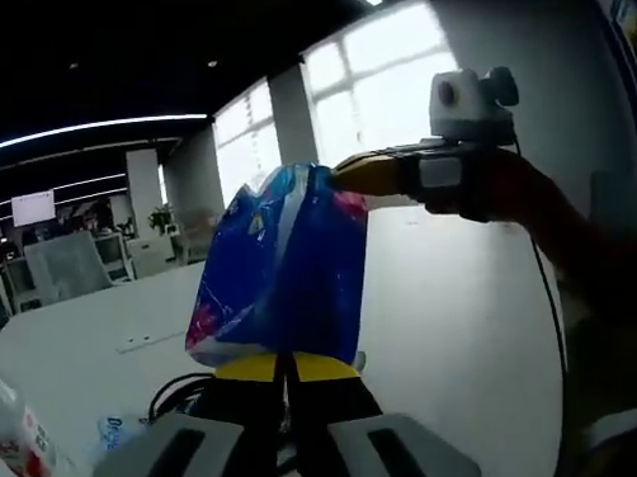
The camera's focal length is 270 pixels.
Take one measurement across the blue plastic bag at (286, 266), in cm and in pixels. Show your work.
Actual span ≈ 8.7 cm
Endpoints: (206, 260), (363, 273)
Span in pixels = √((363 − 206)² + (273 − 260)²) = 158 px
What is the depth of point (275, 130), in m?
3.536
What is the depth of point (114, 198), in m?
5.106
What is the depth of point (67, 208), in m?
4.267
